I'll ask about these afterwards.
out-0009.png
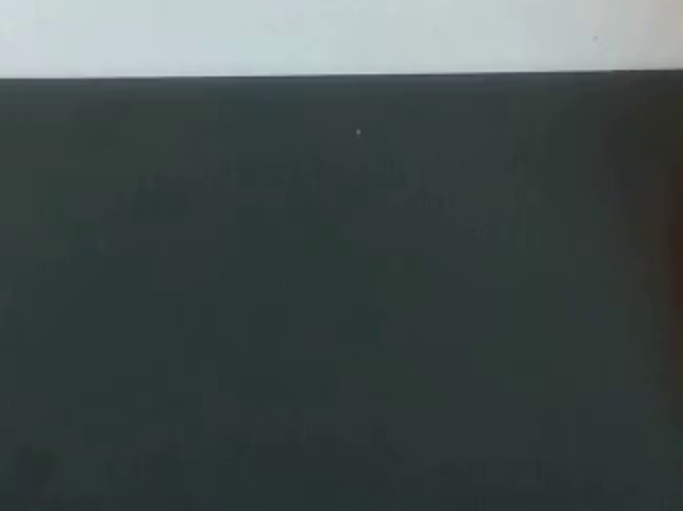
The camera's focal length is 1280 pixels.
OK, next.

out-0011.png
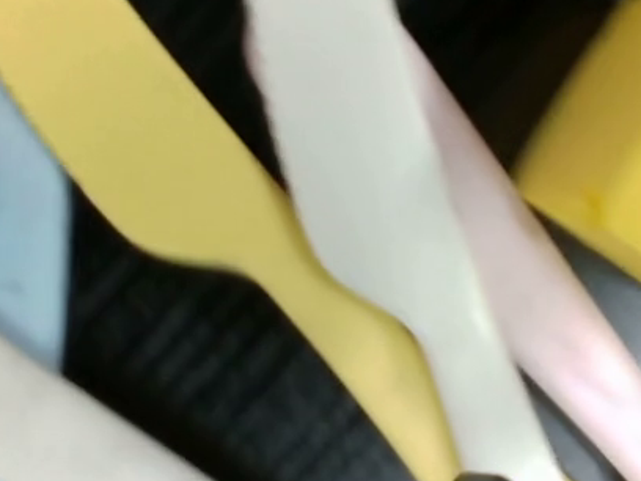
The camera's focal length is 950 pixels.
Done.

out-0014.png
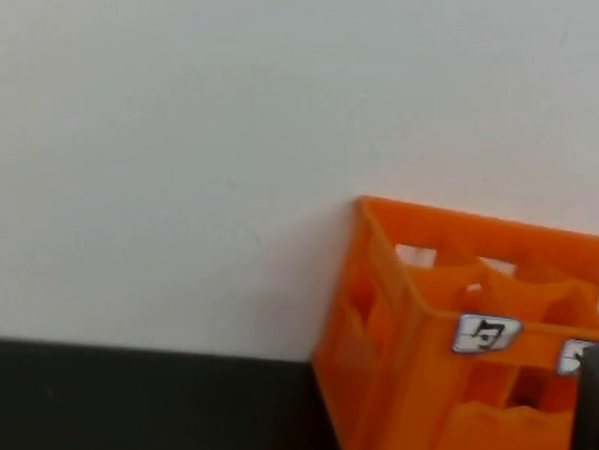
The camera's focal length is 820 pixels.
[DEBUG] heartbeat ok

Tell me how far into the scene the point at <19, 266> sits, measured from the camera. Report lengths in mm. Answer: 539 millimetres.
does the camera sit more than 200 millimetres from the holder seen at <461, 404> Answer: Yes.
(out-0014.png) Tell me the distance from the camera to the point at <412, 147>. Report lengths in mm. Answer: 561 millimetres.
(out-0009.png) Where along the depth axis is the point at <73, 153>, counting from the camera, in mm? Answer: 529 millimetres.
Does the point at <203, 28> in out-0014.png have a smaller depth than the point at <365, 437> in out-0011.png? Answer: No.
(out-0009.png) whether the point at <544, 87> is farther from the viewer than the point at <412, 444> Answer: Yes.
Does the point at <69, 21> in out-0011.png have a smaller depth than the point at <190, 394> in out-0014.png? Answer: Yes.
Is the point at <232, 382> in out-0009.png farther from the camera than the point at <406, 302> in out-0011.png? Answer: Yes.
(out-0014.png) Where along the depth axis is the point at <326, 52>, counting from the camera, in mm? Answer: 518 millimetres.
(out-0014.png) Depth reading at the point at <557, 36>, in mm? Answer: 546 millimetres.
